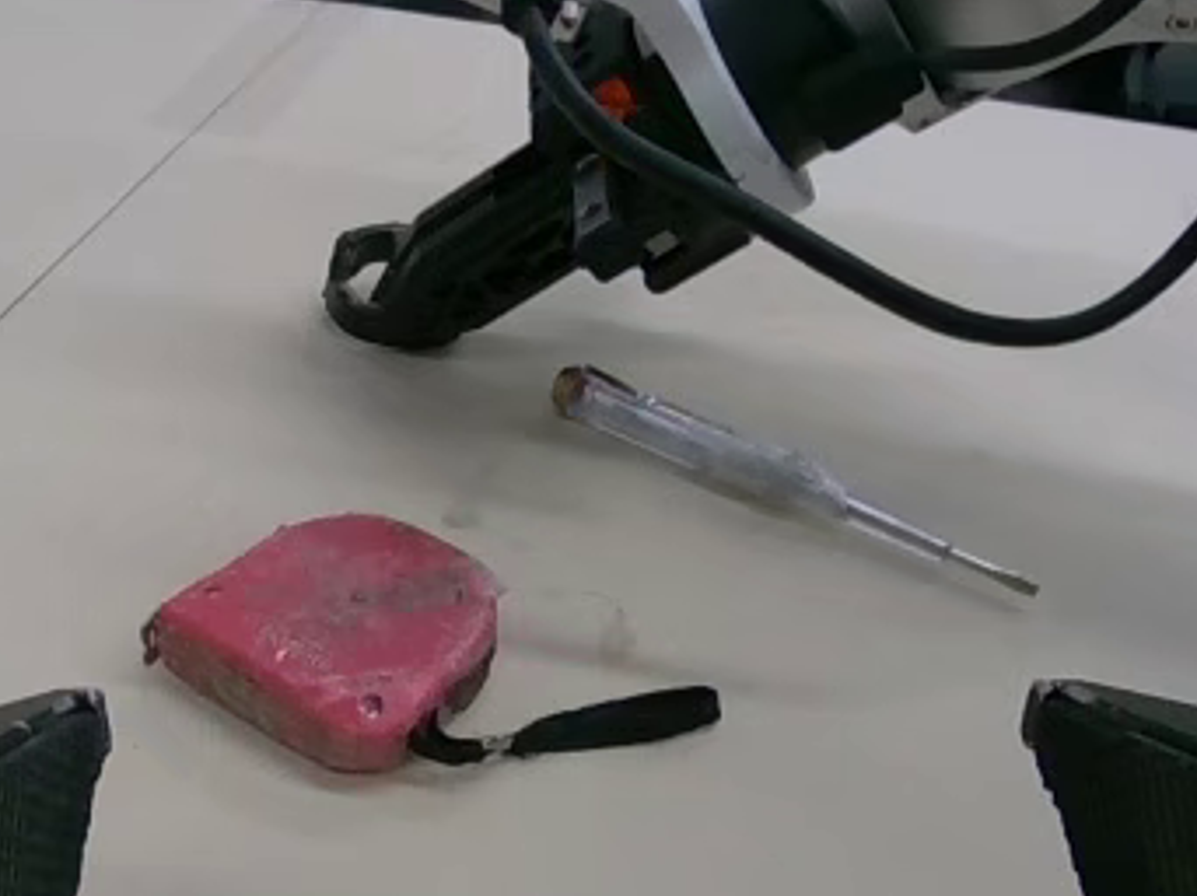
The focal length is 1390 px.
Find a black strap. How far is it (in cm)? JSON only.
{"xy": [659, 715], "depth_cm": 28.3}
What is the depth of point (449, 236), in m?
0.36
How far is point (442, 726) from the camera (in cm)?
28.1
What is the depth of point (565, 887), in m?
0.26
